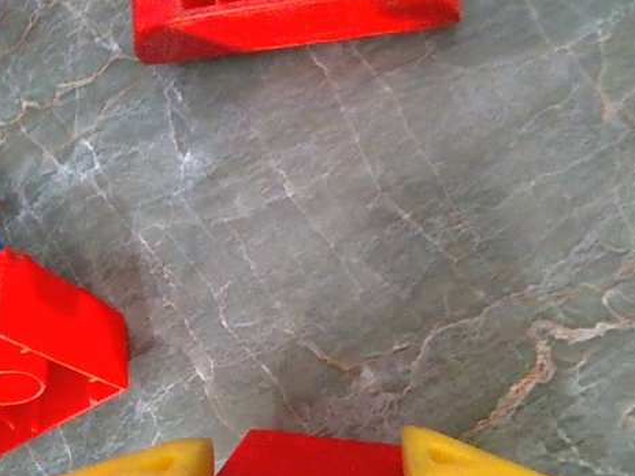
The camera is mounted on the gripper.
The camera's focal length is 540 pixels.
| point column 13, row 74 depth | 12 cm |
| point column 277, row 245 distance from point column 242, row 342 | 2 cm |
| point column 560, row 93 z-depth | 10 cm |
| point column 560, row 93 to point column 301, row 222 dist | 5 cm |
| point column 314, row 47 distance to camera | 11 cm |
